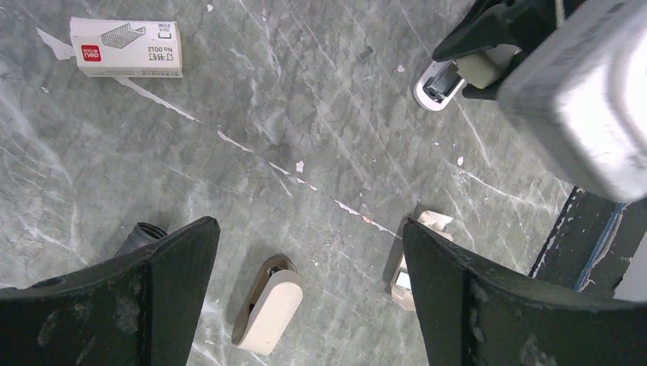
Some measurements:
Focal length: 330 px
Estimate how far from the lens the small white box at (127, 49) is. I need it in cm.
18.7 cm
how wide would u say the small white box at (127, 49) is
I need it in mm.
31 mm
